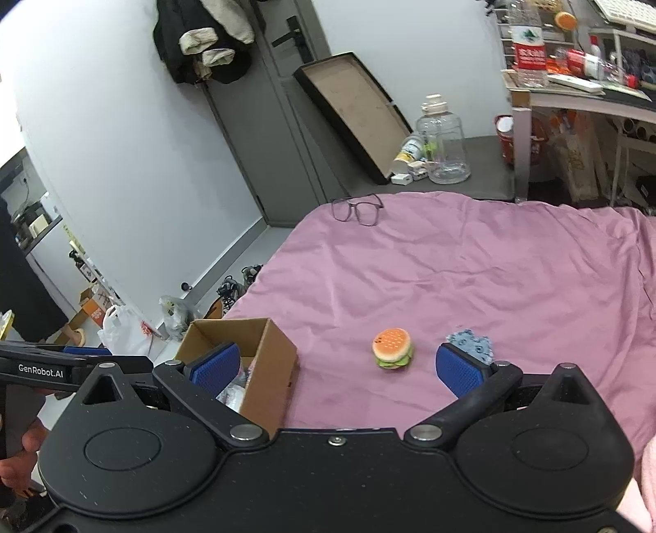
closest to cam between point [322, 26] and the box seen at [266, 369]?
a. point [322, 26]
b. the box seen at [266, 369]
b
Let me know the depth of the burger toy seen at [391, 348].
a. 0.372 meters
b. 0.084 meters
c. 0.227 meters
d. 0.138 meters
a
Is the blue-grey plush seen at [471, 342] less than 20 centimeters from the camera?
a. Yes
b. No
b
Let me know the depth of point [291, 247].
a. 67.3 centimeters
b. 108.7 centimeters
a
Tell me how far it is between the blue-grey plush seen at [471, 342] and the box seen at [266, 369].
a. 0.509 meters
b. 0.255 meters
b
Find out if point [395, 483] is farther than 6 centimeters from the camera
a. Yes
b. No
b
